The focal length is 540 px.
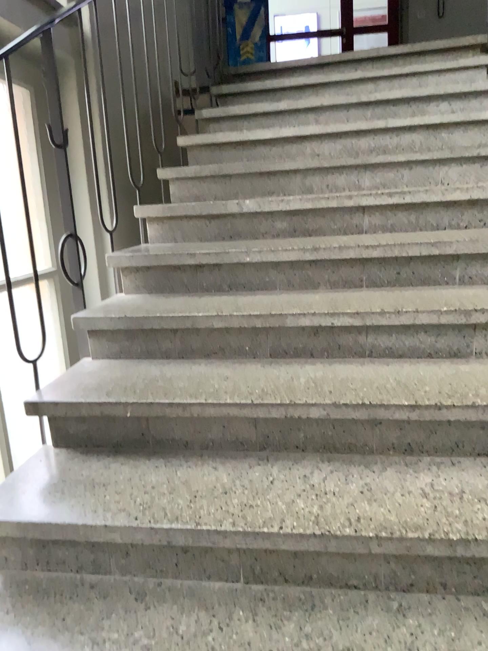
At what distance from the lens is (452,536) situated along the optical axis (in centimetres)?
109

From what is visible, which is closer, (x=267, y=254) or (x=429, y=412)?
(x=429, y=412)

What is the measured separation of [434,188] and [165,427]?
4.75ft

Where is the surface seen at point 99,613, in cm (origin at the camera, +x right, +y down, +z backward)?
(-31, 63, -115)

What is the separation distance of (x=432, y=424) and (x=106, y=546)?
0.83m

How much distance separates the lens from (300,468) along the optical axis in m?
1.39

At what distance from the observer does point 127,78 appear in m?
3.14

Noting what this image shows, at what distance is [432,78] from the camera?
2922 mm

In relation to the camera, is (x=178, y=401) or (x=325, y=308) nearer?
(x=178, y=401)

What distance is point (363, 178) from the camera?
2369mm

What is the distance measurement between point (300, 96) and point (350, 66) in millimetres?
574

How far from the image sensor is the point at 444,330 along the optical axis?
1.61m

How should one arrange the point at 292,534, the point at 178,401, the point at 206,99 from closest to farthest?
1. the point at 292,534
2. the point at 178,401
3. the point at 206,99

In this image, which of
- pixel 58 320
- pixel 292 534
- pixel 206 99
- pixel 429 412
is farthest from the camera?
pixel 206 99

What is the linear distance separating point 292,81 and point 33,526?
9.65 feet

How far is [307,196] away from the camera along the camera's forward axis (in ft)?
7.40

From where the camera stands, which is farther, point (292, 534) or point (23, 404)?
point (23, 404)

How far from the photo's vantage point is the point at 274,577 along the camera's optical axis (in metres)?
1.19

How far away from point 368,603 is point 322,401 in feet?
1.53

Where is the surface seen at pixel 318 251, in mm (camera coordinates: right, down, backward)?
(261, -233, -1891)

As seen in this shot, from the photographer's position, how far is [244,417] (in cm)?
143

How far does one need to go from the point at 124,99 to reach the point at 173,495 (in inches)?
101

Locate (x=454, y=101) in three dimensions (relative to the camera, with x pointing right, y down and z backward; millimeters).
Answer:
(1016, -1037, -2592)
